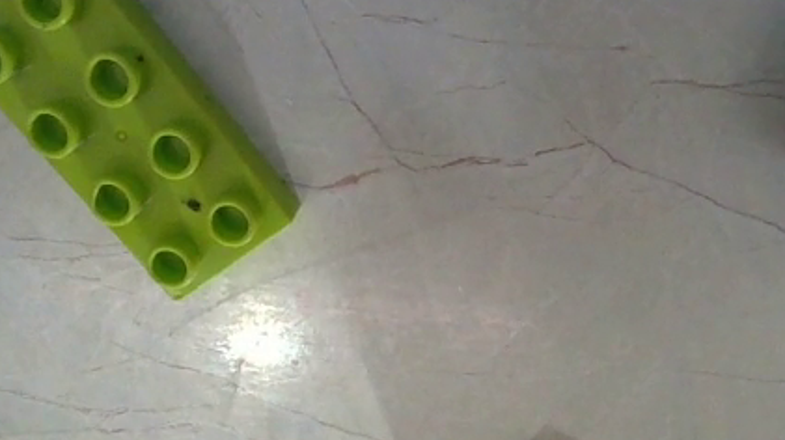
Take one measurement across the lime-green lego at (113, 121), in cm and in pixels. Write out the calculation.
Actual size ≈ 3.2 cm
Edge pixels: (56, 168), (187, 63)
Size in pixels = √((187 − 56)² + (168 − 63)²) = 168 px
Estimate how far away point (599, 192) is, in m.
0.140
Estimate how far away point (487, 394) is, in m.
0.163
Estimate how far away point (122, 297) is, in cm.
16.1
